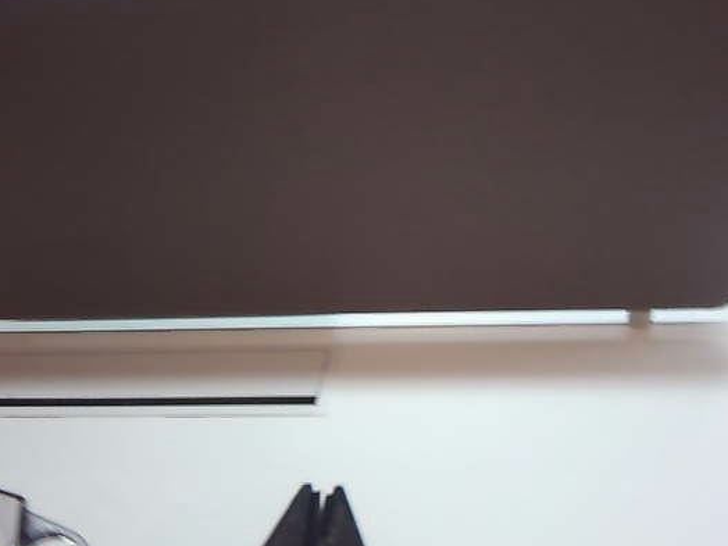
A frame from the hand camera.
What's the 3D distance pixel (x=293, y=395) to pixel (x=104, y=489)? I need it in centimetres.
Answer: approx. 17.0 cm
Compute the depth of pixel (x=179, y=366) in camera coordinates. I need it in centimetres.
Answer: approx. 63.6 cm
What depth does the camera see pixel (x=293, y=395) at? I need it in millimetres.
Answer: approx. 578 mm
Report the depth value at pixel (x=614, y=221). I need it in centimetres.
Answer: approx. 59.8 cm
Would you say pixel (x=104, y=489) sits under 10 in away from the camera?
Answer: no
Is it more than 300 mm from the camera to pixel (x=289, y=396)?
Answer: yes
